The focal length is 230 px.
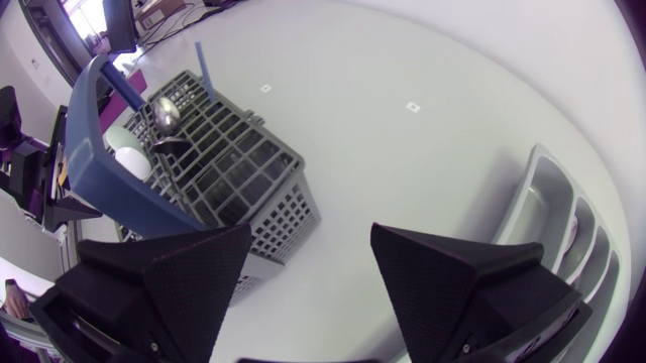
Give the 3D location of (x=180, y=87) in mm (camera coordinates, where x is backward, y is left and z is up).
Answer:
(-207, 144, 90)

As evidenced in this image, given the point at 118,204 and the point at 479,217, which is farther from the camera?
the point at 479,217

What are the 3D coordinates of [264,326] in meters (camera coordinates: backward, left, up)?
(-0.191, 0.050, -0.160)

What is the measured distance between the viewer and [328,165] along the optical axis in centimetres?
27.1

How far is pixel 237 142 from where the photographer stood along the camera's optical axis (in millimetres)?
150

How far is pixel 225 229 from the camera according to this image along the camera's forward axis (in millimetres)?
82

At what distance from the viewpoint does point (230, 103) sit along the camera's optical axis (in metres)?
0.172

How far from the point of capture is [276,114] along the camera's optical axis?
327 mm

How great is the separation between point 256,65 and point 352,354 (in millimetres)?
476

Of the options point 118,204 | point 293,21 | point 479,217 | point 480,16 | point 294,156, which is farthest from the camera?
point 293,21

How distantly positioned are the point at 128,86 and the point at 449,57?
0.502 meters

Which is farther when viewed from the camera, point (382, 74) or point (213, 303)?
point (382, 74)

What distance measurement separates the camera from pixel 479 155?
0.788 feet

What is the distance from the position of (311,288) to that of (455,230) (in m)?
0.163

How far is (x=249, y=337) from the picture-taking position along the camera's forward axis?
0.186 metres

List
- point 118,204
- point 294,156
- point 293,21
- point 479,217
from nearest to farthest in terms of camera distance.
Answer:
point 118,204 < point 294,156 < point 479,217 < point 293,21

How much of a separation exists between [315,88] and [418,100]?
157 mm

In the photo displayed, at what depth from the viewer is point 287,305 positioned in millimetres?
200

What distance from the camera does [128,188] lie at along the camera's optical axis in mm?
63

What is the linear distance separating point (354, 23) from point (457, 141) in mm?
359

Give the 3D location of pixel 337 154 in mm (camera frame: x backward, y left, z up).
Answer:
(-276, -29, 18)

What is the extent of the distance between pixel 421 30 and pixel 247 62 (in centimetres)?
38.2

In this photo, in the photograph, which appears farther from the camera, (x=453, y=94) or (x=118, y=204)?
(x=453, y=94)
